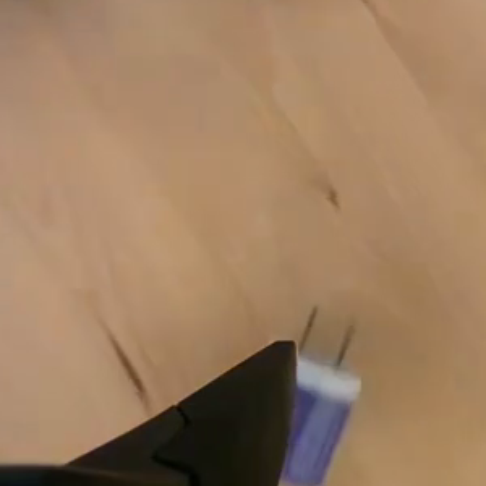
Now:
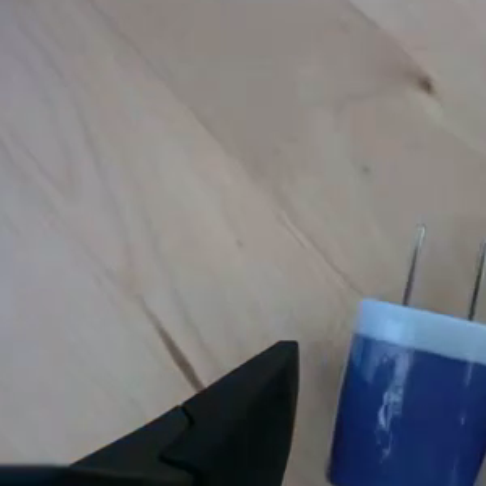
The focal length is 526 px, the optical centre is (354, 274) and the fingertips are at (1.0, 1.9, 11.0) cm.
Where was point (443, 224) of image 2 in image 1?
[330, 298]
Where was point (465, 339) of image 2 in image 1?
[333, 382]
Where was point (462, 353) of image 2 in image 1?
[330, 391]
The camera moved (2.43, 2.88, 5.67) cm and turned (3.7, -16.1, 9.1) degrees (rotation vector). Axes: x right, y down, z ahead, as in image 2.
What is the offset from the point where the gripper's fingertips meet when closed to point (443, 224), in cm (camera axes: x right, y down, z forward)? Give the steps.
Match in image 1: (330, 298)
Lens distortion: small
Corrected for the turn = (330, 298) rotated by (-3.7, 16.1, -9.1) degrees = (487, 325)
Disparity in y = 325 - 224 = 101 px
Pixels from centre = 325 - 274 = 51 px
Depth = (focal length × move down - pixels from centre × move ahead) / disparity = (526 × 2.88 - 51 × 5.67) / 101 = (1514.88 - 289.17) / 101 = 1225.71 / 101 = 12.1 cm
Right of the camera = (x - centre x) × depth / focal length = (443 - 354) × 12.1 / 526 = 2.0 cm
Down from the camera = (y - centre y) × depth / focal length = (224 - 274) × 12.1 / 526 = -1.2 cm
Offset = (right, down, depth) - fingertips = (2.0, -1.2, 12.1) - (1.0, 1.9, 11.0) = (1.0, -3.1, 1.1) cm
Between the fingers? no
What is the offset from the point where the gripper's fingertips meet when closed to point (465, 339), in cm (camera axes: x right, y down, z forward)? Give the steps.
Match in image 1: (333, 382)
Lens distortion: small
Corrected for the turn = (333, 382) rotated by (-3.7, 16.1, -9.1) degrees = (505, 412)
Disparity in y = 412 - 339 = 73 px
Pixels from centre = 412 - 274 = 138 px
Depth = (focal length × move down - pixels from centre × move ahead) / disparity = (526 × 2.88 - 138 × 5.67) / 73 = (1514.88 - 782.46) / 73 = 732.42 / 73 = 10.0 cm
Right of the camera = (x - centre x) × depth / focal length = (465 - 354) × 10.0 / 526 = 2.1 cm
Down from the camera = (y - centre y) × depth / focal length = (339 - 274) × 10.0 / 526 = 1.2 cm
Offset = (right, down, depth) - fingertips = (2.1, 1.2, 10.0) - (1.0, 1.9, 11.0) = (1.1, -0.7, -1.0) cm
Between the fingers? yes
